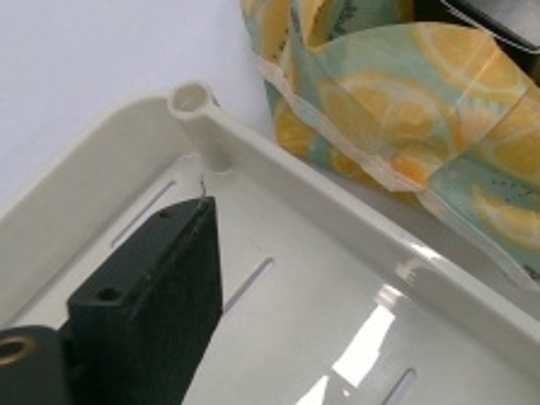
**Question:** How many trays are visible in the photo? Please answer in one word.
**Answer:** One

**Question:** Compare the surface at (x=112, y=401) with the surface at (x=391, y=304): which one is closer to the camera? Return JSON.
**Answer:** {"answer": "surface at (x=112, y=401)"}

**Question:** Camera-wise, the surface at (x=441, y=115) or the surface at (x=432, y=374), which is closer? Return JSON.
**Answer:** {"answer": "surface at (x=441, y=115)"}

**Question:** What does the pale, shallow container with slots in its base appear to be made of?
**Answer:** Smooth, rigid plastic

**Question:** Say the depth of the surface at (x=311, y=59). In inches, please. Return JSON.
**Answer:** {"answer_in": 5.4}

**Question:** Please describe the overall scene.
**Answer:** A pale, shallow tray with slots in its base rests on a white surface, with bright reflections on its floor. A black gripper part extends over it from the lower left. At the upper right lies a pale green item patterned with orange citrus slices, with something dark partly visible within or behind it.

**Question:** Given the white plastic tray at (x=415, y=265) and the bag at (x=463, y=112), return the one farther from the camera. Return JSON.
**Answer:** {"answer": "white plastic tray"}

